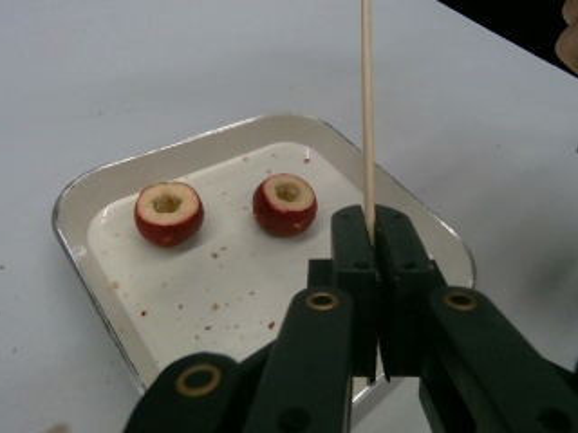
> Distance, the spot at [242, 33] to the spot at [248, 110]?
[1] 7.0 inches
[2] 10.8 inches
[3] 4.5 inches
3
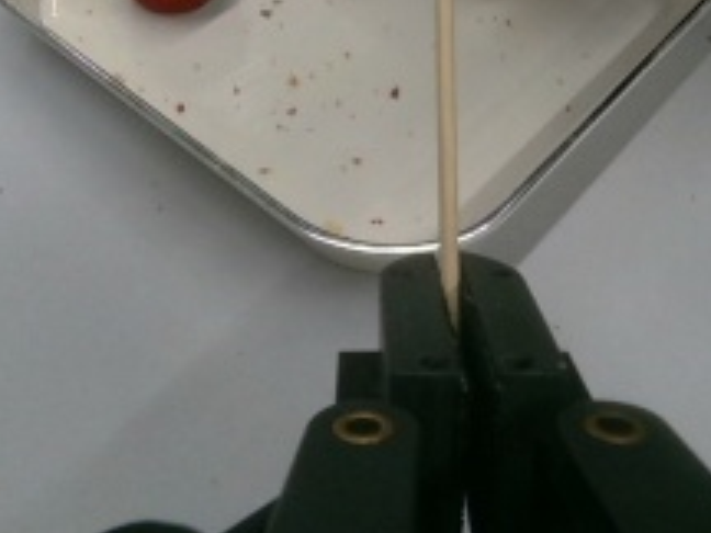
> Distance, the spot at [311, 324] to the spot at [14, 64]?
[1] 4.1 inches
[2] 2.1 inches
1
